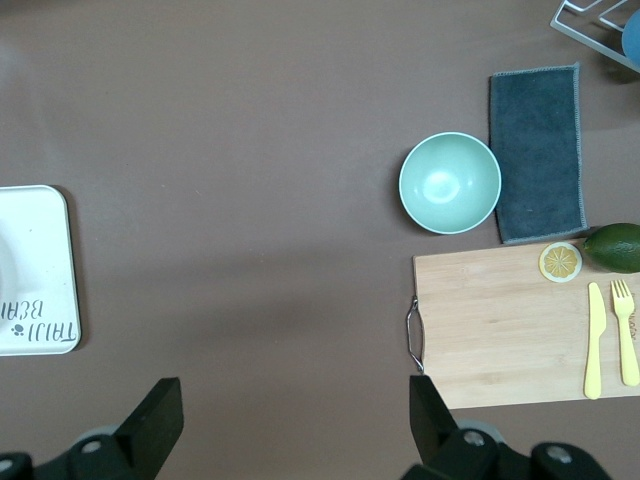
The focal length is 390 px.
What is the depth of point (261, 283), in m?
0.585
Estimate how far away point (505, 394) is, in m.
0.568
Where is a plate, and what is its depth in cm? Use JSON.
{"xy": [38, 299], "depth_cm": 60.3}
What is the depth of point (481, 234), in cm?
56.1
